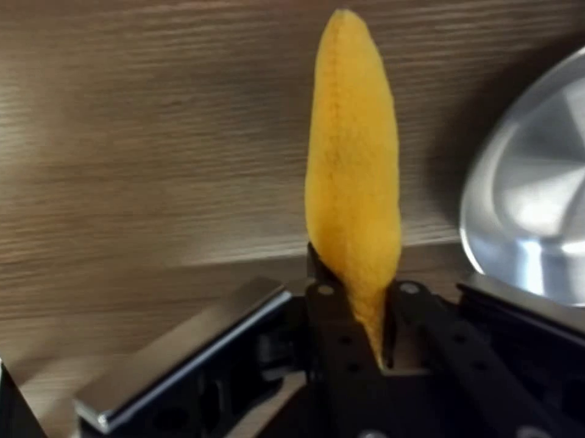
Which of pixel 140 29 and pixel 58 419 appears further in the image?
pixel 58 419

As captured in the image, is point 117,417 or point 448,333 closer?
point 117,417

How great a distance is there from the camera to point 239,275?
0.815ft

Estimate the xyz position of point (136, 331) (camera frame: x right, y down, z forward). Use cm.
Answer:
(-9.5, 6.9, 27.0)

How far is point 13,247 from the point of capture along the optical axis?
0.233 meters

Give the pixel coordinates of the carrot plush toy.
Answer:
(354,146)

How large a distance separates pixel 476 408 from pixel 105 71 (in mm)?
180

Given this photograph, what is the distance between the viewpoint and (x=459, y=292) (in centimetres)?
26.1

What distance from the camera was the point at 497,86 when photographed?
19.6 centimetres

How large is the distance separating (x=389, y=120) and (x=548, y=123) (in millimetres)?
96

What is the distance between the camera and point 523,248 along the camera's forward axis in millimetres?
227

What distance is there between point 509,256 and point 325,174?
129mm

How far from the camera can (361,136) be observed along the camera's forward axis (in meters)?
0.137

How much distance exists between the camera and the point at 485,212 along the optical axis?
0.698 ft

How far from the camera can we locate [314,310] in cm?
11.9

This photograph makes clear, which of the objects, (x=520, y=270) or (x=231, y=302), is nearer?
(x=231, y=302)

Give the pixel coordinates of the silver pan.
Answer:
(562, 188)

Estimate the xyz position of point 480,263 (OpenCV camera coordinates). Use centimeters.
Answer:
(8.8, 2.1, 21.4)

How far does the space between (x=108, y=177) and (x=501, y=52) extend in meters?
0.183
